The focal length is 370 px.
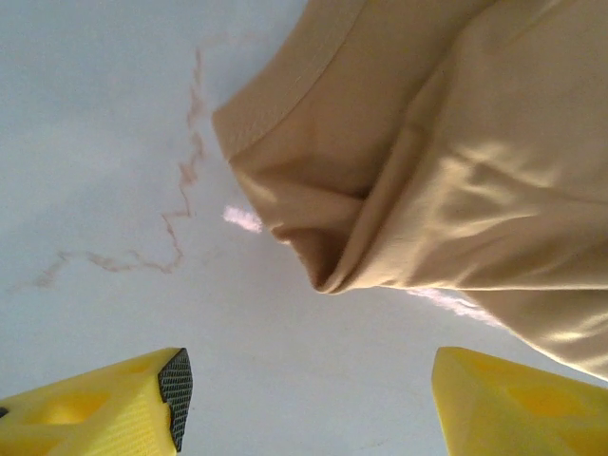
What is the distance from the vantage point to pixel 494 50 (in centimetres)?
10.2

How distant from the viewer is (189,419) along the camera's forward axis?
19.4cm

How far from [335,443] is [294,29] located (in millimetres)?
187

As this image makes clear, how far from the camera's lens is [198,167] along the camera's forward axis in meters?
0.129

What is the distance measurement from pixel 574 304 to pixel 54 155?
18.6 cm

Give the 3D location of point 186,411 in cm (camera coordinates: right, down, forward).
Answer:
(-3.0, 4.6, 9.3)

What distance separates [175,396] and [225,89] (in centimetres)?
8.8

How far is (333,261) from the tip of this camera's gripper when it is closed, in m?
0.041

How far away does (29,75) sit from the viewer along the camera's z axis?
0.121 m

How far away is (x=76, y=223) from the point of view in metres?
0.146

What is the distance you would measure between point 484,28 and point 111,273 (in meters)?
0.158

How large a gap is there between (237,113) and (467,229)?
80 mm

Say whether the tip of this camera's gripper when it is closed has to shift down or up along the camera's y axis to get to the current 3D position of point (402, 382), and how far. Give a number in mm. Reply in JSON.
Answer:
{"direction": "down", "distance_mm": 33}

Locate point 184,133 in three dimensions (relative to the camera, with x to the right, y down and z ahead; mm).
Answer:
(-40, -31, 124)

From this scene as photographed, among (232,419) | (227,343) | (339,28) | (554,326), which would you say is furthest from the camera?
(232,419)

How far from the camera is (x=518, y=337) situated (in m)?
0.145

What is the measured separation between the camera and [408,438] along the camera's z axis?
0.591ft

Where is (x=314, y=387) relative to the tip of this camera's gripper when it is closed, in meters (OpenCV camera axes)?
(0.003, 0.039, 0.078)

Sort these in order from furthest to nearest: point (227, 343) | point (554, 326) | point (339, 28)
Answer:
point (227, 343), point (554, 326), point (339, 28)

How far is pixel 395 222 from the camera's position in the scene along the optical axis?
4.38 inches

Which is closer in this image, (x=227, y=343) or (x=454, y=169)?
(x=454, y=169)

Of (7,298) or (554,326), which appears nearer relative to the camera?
(554,326)

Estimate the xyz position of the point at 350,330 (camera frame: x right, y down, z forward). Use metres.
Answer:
(0.019, 0.042, 0.153)

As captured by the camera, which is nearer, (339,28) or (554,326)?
(339,28)

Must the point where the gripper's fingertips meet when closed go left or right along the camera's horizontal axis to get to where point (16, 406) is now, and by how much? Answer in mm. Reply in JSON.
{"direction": "left", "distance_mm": 52}

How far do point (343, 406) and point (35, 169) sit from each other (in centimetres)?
16.3

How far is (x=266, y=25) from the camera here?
0.107 meters
